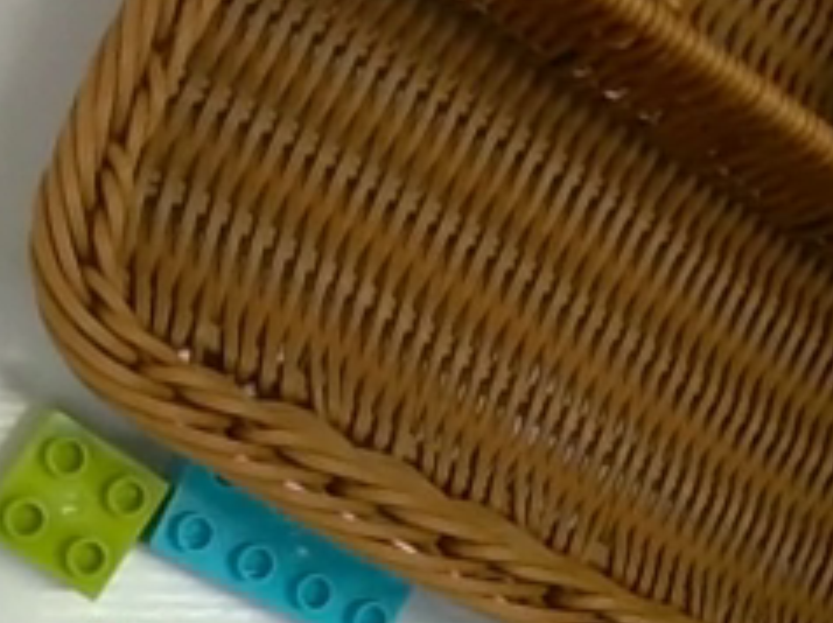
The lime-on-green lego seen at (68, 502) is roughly 1.2 inches across.
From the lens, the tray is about 13.7 inches away.
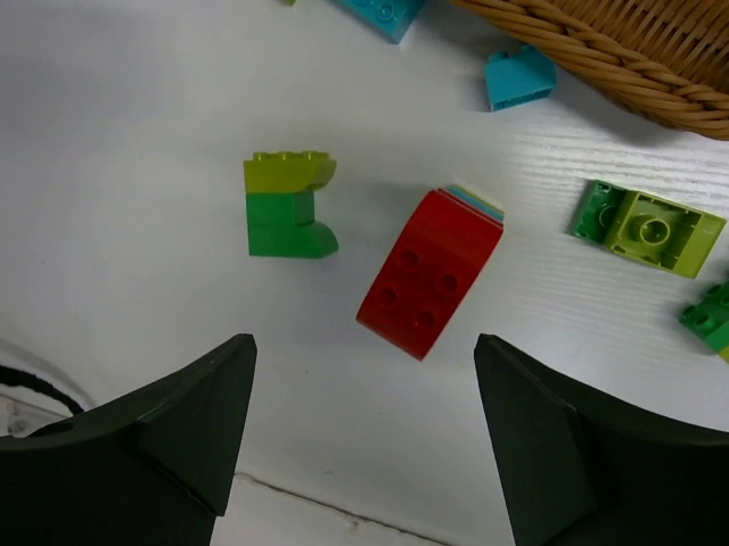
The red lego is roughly 1.2 inches across.
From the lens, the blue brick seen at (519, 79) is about 8.5 inches away.
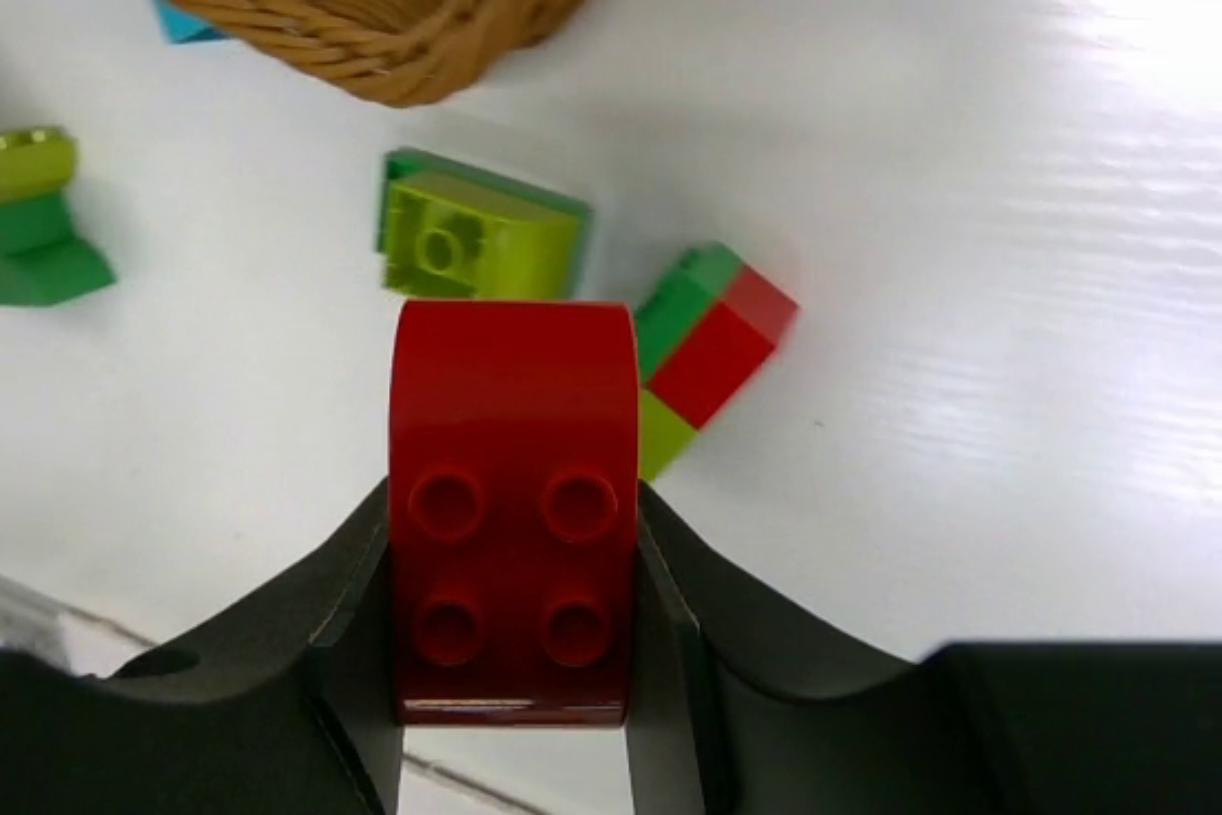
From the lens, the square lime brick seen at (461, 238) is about 9.1 inches away.
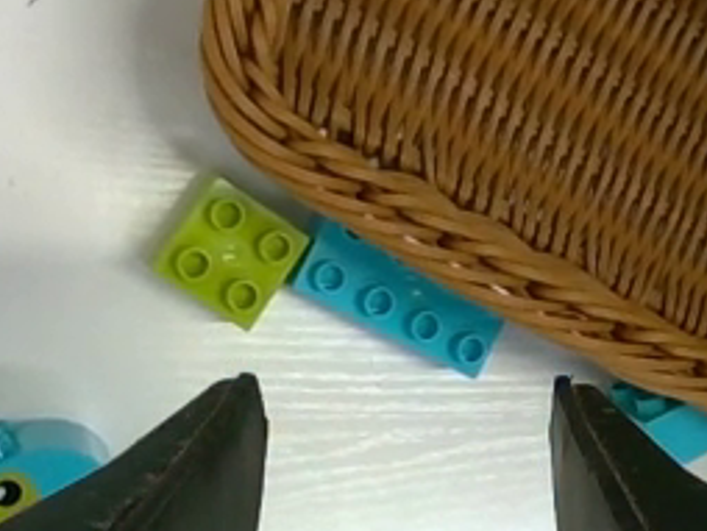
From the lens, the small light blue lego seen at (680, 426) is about 13.2 inches away.
